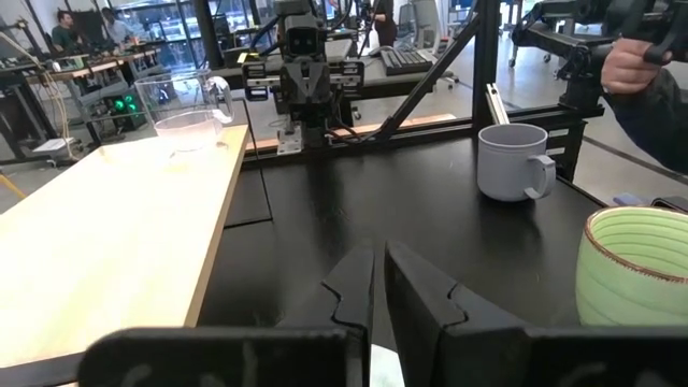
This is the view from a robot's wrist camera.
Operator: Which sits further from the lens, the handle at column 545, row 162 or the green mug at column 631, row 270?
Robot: the handle
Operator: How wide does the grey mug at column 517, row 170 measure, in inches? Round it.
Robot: about 4in
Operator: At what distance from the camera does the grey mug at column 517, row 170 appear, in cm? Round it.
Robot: about 45cm
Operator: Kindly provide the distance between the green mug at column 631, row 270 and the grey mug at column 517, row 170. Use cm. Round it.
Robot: about 25cm
